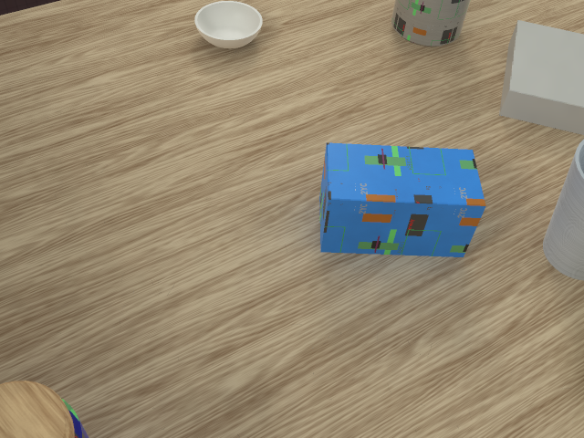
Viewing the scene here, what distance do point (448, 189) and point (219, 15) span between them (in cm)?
40.0

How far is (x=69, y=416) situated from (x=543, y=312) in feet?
1.319

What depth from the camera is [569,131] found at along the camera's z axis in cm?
70.9

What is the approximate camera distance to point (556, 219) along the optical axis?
56.4cm

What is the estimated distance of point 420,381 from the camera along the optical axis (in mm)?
511

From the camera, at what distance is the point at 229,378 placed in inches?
19.91

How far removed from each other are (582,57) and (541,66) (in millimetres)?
58

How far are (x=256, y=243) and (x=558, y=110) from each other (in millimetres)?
366

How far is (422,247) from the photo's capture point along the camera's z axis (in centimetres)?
58.0

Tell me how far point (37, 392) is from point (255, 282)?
0.811 feet

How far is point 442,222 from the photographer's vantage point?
0.551m

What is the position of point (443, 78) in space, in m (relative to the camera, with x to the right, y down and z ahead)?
(0.179, -0.167, 0.757)

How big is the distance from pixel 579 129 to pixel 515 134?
72mm

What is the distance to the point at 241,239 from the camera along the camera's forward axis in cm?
59.2

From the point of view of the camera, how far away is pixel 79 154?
648 millimetres

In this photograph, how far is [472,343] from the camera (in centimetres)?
53.6

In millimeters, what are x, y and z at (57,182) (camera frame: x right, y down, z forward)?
(-225, -35, 624)

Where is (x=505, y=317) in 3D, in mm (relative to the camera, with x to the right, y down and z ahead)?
(185, 85, 553)
